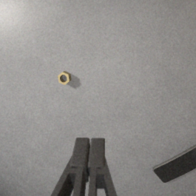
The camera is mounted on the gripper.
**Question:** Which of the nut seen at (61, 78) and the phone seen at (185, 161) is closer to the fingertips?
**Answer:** The nut

